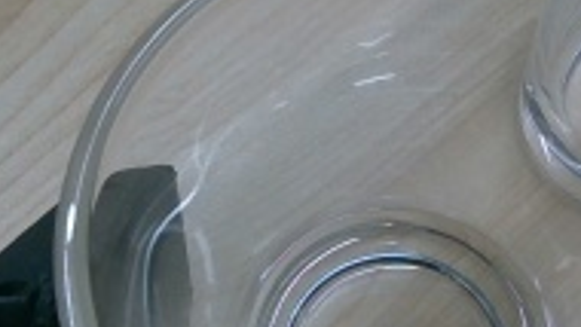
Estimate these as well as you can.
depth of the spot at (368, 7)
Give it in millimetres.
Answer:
Around 183 millimetres
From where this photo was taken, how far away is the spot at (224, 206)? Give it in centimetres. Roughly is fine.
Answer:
Around 16 centimetres
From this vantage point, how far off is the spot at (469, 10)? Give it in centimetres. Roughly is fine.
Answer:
Around 18 centimetres
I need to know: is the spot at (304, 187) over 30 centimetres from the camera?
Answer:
No
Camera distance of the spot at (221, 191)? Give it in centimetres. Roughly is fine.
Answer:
Around 16 centimetres
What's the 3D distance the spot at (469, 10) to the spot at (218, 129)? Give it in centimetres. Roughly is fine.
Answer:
Around 7 centimetres
